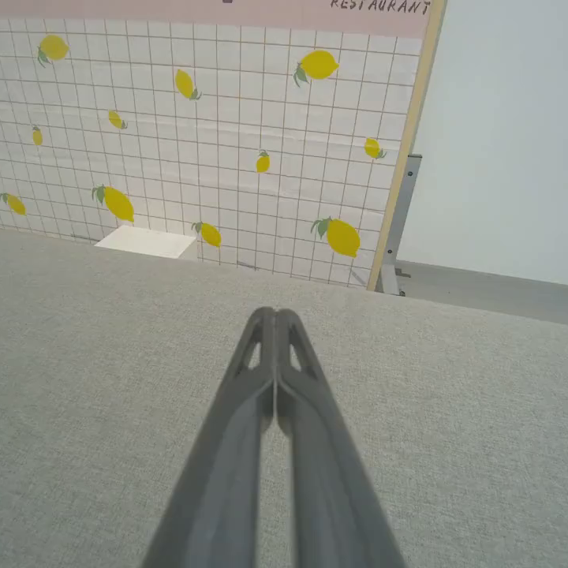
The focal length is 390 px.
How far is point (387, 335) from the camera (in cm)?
37.3
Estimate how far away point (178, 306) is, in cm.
38.9
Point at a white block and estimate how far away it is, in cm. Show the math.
Location: (132, 239)
Edges: (107, 235), (195, 249)
Size in the image = sqrt((195 - 107)**2 + (249 - 235)**2) = 89 px
Actual size ~ 23.5 cm
Depth = focal length * actual size / size in the image = 390 * 23.5 / 89 = 103.0 cm
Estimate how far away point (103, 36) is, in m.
0.81
